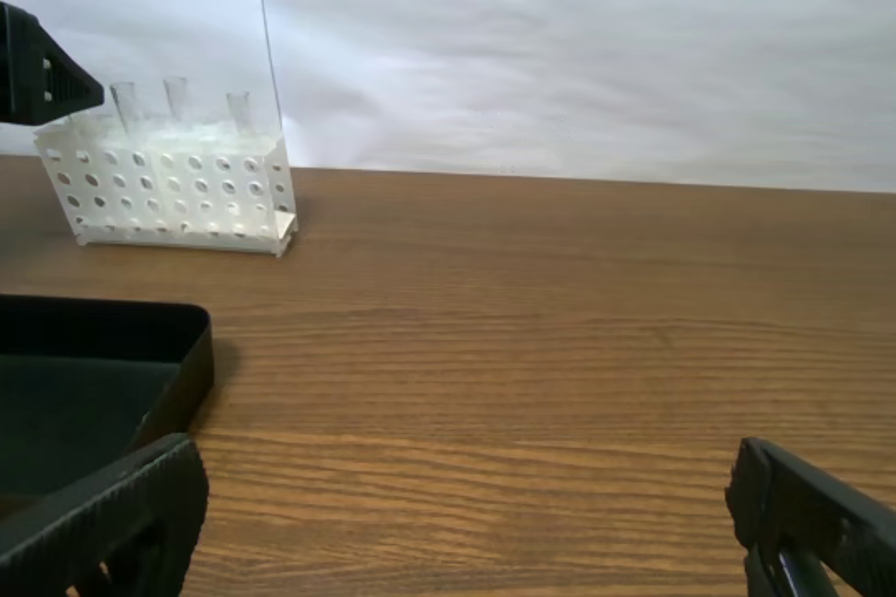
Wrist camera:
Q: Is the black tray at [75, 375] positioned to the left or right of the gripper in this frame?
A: left
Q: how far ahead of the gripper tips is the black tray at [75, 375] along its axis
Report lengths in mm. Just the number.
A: 164
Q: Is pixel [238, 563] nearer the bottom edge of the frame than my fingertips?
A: yes
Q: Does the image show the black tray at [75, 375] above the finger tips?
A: yes
